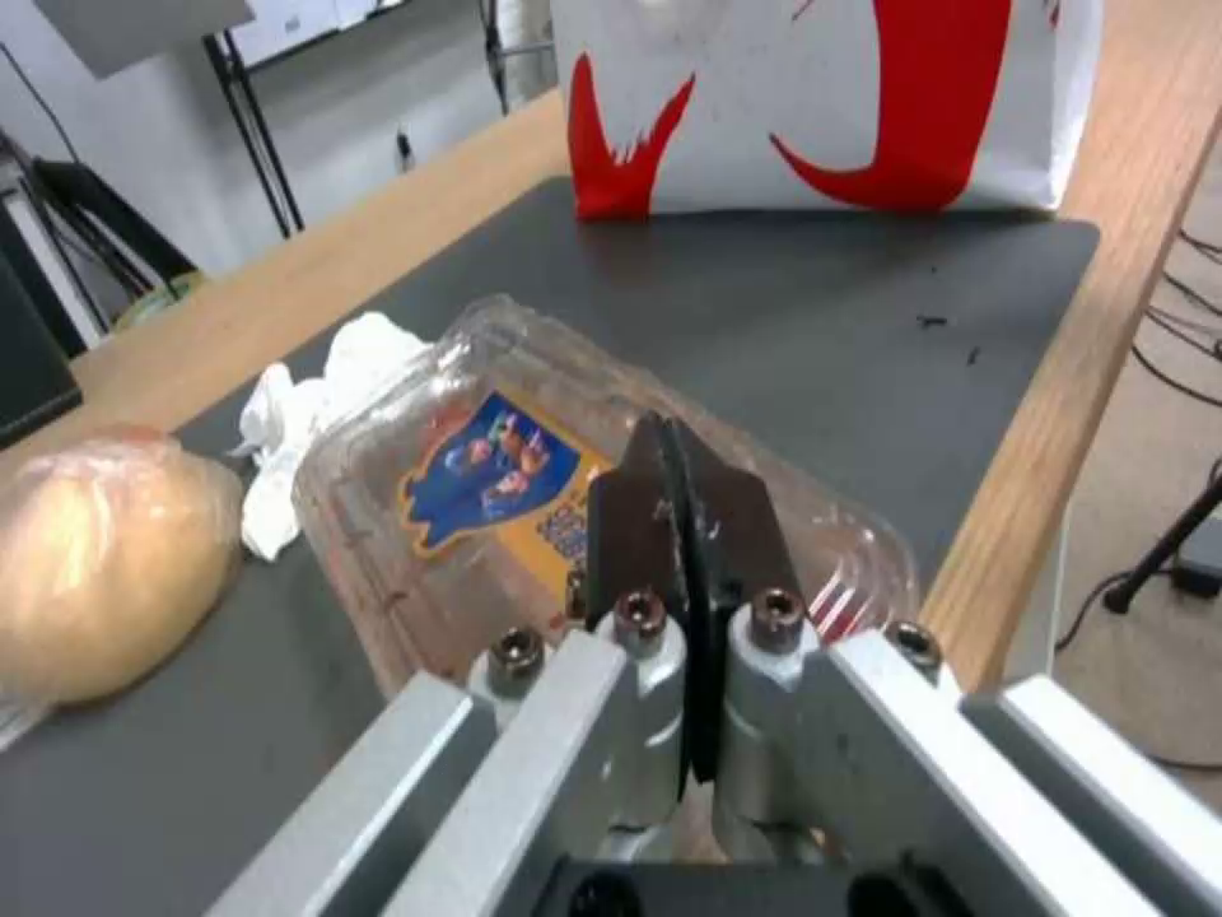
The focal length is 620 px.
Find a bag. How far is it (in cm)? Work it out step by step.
Position in the image: (702, 103)
Endpoints: (567, 108), (1086, 108)
Apparent size = 1086 - 567 = 519 px
Real size: about 27.8 cm
Depth = focal length * real size / apparent size = 620 * 27.8 / 519 = 33.2 cm
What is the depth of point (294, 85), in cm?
264.8
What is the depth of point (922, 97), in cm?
27.9
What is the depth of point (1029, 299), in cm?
25.5
